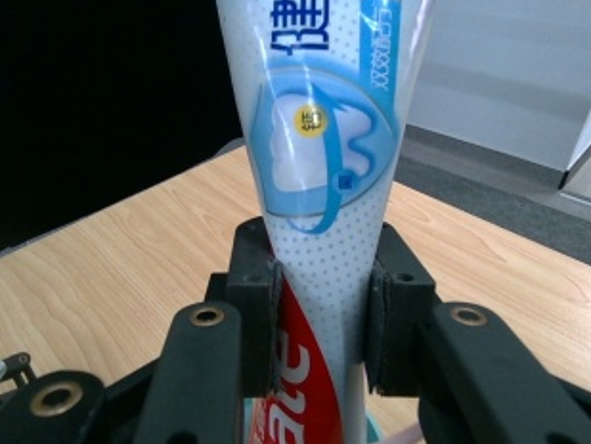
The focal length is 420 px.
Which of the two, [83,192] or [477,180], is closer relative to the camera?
[83,192]

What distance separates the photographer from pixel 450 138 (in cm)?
165.7

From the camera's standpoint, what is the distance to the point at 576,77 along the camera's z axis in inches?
51.74

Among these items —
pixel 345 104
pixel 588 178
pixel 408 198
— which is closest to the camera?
pixel 345 104

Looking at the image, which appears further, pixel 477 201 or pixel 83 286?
pixel 477 201

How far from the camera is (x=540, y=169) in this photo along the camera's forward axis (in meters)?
1.49

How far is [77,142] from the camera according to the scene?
2.412 feet

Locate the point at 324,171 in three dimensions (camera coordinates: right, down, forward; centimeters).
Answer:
(0.5, -0.9, 7.3)

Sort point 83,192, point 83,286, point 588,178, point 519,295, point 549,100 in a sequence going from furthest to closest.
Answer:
point 588,178 > point 549,100 > point 83,192 > point 83,286 > point 519,295

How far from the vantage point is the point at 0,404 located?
241mm

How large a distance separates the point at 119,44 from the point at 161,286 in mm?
532

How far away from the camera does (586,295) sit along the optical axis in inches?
14.45

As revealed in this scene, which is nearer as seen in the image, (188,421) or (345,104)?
(188,421)

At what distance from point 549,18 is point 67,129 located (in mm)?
1374

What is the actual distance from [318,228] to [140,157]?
33.06 inches

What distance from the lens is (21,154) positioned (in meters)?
0.68

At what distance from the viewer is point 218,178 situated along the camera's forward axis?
53.8 centimetres

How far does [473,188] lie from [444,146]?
0.741 feet

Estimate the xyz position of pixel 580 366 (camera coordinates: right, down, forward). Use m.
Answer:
(0.210, 0.107, 0.315)

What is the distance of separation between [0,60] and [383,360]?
753mm

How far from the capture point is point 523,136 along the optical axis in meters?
1.49

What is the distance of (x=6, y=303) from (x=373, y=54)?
1.451 feet

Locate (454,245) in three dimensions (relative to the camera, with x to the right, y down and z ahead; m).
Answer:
(0.157, 0.024, 0.422)
